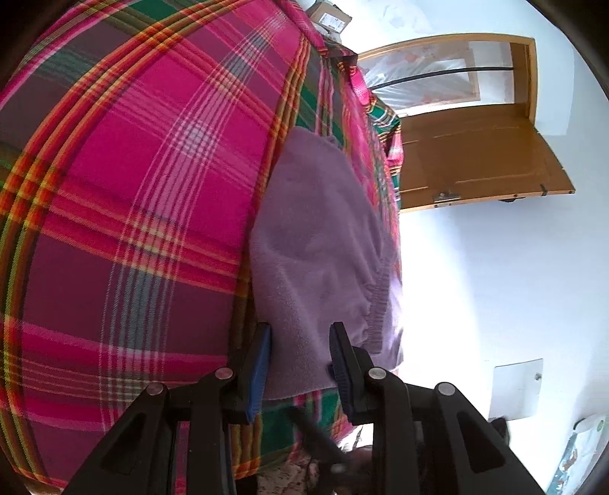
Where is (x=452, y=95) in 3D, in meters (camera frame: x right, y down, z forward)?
(1.286, -1.466, 1.269)

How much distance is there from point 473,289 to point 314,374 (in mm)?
1562

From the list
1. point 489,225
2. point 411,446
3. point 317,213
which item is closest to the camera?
point 411,446

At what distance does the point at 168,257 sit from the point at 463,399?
138 millimetres

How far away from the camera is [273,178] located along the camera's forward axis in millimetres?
155

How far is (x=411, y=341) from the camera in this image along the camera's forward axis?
4.600 feet

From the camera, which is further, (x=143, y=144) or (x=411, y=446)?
(x=143, y=144)

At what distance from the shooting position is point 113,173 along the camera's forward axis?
0.07m

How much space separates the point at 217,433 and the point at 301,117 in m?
0.27

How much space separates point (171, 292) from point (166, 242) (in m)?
0.02

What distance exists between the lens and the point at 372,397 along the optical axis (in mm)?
74

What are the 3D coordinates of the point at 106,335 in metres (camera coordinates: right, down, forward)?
(-0.080, 0.028, 0.068)

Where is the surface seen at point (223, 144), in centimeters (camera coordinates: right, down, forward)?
(-5.1, -7.9, 13.1)

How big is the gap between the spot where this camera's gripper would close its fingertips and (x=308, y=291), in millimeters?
32

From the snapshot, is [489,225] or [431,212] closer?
[489,225]

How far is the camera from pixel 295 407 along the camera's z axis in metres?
0.16

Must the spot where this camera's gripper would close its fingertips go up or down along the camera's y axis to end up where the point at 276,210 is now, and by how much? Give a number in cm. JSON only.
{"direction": "up", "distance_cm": 7.2}

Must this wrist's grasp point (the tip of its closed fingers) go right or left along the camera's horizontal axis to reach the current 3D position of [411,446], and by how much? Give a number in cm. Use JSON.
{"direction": "right", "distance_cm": 3.0}

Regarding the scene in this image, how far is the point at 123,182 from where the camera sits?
0.258 feet

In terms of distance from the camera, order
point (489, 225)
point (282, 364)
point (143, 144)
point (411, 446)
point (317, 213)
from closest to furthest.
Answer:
point (411, 446), point (143, 144), point (282, 364), point (317, 213), point (489, 225)

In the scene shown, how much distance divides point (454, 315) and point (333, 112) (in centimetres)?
146.2

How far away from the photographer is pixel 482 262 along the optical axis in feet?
3.97

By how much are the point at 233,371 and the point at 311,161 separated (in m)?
0.15

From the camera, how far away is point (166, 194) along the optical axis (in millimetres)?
99

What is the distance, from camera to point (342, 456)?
0.345ft

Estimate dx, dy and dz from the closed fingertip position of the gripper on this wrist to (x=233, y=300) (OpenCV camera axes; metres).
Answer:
(-0.039, -0.016, 0.000)
